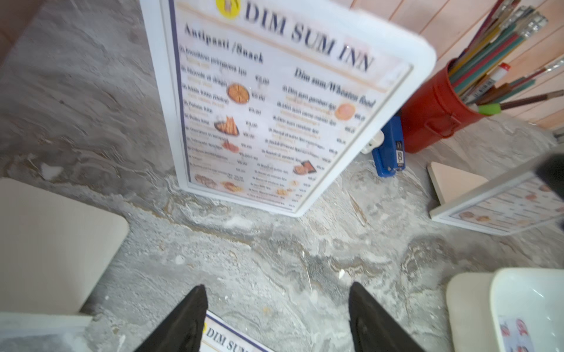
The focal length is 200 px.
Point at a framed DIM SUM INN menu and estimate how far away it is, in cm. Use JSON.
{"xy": [285, 79], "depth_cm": 12.8}
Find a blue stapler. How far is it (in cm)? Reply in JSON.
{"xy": [388, 155], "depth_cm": 31.9}
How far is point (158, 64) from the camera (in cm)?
13.0
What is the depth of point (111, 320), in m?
0.206
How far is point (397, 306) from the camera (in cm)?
28.2
